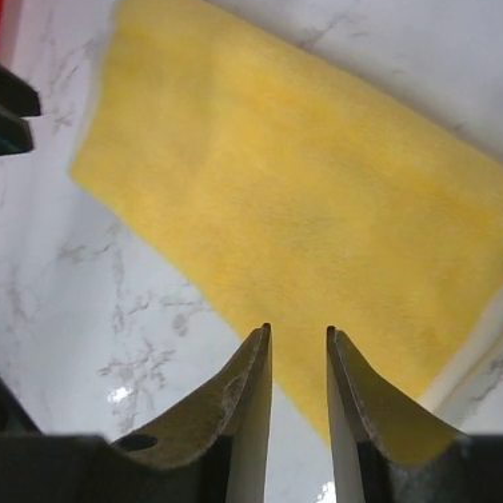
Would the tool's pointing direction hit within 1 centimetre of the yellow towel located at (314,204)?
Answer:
No
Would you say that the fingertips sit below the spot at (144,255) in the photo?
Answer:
Yes.
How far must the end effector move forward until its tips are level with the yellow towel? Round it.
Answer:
The fingertips would draw even with the yellow towel after a forward move of 8 centimetres.
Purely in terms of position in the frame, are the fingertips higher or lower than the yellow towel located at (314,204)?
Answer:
The fingertips are lower in the frame.
